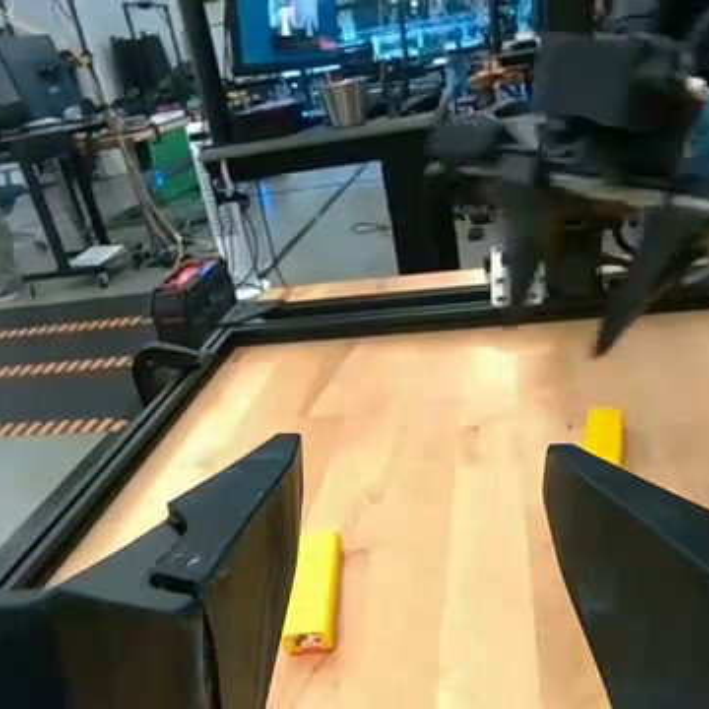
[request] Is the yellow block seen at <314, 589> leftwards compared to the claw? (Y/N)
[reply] Y
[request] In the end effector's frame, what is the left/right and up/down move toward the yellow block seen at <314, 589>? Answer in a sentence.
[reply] To line the gripper up with the yellow block seen at <314, 589> in its own frame, it should move 4.7 centimetres left and 17.8 centimetres down.
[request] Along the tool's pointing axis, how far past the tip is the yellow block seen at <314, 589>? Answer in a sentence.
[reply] The forward distance from the fingertips along the gripper's axis to the yellow block seen at <314, 589> is 18.5 centimetres.
